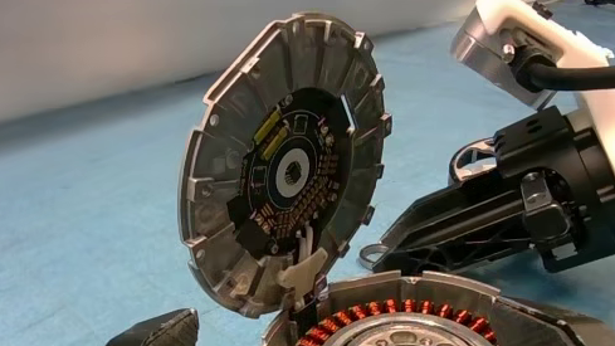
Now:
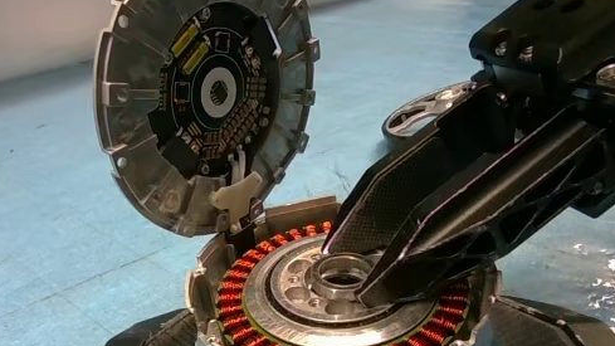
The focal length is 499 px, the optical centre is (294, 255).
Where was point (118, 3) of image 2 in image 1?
[211, 102]
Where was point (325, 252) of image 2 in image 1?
[392, 339]
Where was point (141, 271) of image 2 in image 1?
hidden
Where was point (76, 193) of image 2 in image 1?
[128, 238]
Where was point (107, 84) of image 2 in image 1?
[193, 181]
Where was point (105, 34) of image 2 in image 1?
[195, 132]
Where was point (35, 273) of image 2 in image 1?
[90, 327]
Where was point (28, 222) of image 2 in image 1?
[81, 268]
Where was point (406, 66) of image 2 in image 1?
[457, 109]
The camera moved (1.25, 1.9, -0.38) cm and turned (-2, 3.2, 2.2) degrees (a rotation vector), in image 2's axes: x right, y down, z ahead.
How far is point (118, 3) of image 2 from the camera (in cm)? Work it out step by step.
Same point in image 1: (211, 102)
Lens distortion: too large to triangulate
Depth by eye ≈ 10.3 cm
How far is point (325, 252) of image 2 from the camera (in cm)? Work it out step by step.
Same point in image 1: (392, 339)
Lens distortion: small
Corrected for the turn = (392, 339) rotated by (2, -3.2, -2.2) degrees = (366, 317)
Parallax in y = 317 - 252 = 65 px
Pixels from centre = 317 - 255 = 62 px
Depth = (focal length × move down - pixels from centre × move ahead) / parallax = (499 × 1.9 - 62 × (-0.38)) / 65 = (948.1 - (-23.56)) / 65 = 971.66 / 65 = 14.9 cm
